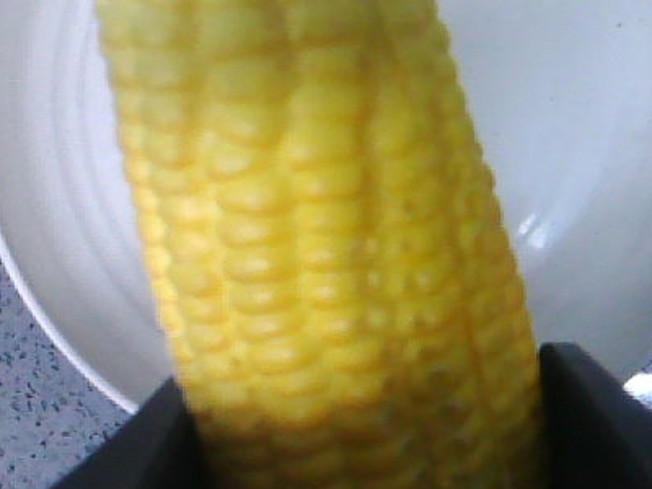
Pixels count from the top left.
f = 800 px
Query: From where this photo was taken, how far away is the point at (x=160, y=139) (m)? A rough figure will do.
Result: Roughly 0.08m from the viewpoint.
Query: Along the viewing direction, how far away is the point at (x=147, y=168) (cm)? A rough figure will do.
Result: It's 9cm away.
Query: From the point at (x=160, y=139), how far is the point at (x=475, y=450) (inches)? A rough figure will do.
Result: Best guess: 2in.
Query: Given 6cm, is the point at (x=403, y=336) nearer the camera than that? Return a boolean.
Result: false
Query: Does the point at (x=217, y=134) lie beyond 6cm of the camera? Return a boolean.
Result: true
